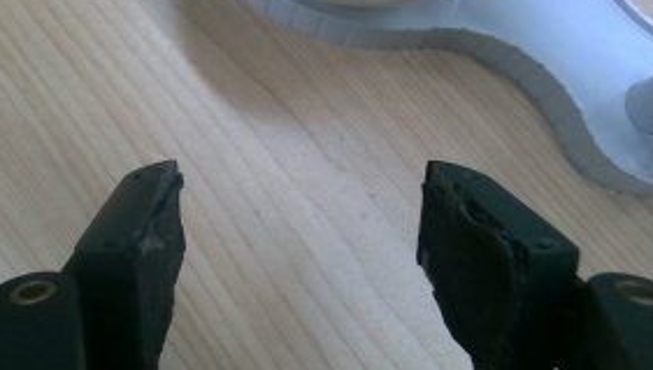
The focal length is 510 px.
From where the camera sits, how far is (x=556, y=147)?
0.200 m

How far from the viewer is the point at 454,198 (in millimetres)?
92

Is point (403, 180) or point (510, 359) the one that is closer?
point (510, 359)

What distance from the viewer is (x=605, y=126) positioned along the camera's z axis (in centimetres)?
18.9

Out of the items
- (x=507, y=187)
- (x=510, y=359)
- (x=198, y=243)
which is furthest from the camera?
(x=507, y=187)

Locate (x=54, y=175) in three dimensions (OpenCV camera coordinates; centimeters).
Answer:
(-9.3, -0.3, 16.3)

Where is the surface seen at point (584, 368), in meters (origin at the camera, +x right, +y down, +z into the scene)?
(0.033, 0.024, 0.071)

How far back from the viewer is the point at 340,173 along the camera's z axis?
183 mm

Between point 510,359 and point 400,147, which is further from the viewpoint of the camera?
point 400,147

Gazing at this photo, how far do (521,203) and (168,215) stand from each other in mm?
59

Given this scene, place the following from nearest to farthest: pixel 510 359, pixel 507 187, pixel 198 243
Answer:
pixel 510 359
pixel 198 243
pixel 507 187

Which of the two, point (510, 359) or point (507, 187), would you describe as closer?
point (510, 359)

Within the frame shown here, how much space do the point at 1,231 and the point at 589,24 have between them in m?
0.221

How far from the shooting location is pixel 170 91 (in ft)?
0.577

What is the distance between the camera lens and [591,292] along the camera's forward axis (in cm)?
7.2

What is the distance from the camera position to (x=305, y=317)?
0.172m

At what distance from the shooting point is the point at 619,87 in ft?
0.636

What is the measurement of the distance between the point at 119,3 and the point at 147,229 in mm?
137

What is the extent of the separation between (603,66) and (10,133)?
0.212 meters

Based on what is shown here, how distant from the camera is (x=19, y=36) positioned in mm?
168

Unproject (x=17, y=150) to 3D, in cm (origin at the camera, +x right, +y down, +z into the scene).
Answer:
(-10.7, -1.2, 16.2)

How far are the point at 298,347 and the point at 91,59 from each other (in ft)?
0.409

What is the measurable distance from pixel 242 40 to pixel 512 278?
0.459 ft
